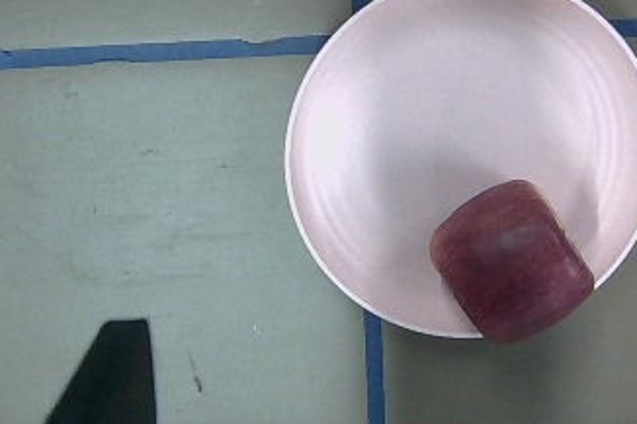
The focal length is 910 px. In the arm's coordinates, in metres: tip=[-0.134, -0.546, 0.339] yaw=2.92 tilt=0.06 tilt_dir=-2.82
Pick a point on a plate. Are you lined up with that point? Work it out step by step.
Plate: pixel (475, 81)
Spot straight below the gripper: (365, 81)
Gap right in the image ≈ 0.059 m
Gap up in the image ≈ -0.001 m
Image right, in the arm's axes = (cos(yaw), sin(yaw)) = (cos(2.92), sin(2.92)) = (-0.976, 0.220)
Image up, in the arm's axes = (-sin(yaw), cos(yaw)) = (-0.220, -0.976)
Move = gap right · image right + gap up · image up = 0.059 · (-0.976, 0.220) + (-0.001) · (-0.220, -0.976) = (-0.057, 0.014) m
Target = tip + move = (-0.134, -0.546) + (-0.057, 0.014) = (-0.191, -0.532) m
Distance to move = √((-0.057)² + 0.014²) = 0.059 m
Lined up (within 0.02 m)? 0.059 ≥ 0.02, so no
